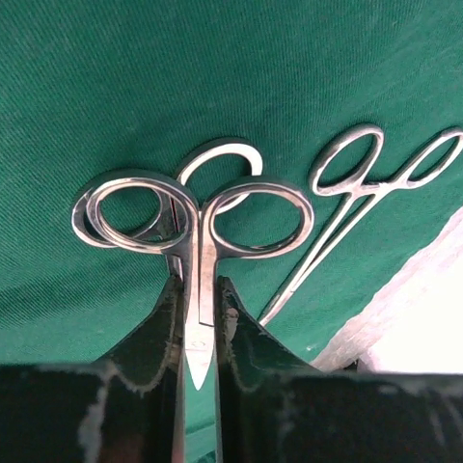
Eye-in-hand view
- Estimate the straight-line distance from the gripper tips to the scissors at pixel (357, 188).
[A] 13.5 cm
[B] 6.5 cm
- [B] 6.5 cm
